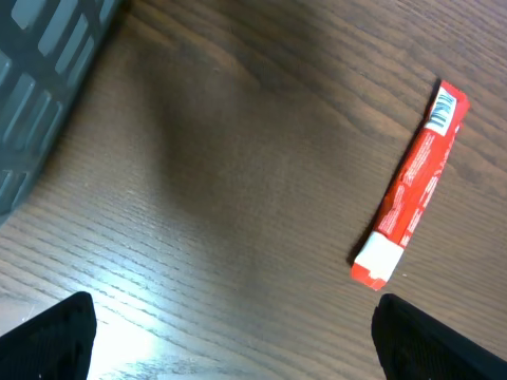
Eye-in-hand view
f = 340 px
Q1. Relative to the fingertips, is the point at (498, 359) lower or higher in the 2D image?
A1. In the 2D image, the point at (498, 359) appears lower than the fingertips.

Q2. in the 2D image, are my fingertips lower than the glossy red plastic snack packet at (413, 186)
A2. Yes.

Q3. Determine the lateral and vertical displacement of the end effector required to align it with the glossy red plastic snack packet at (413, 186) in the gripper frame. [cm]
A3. Move the gripper 12.6 cm to the right and 2.9 cm down.

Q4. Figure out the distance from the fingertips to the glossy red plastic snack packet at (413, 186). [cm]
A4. I estimate 19.3 cm.

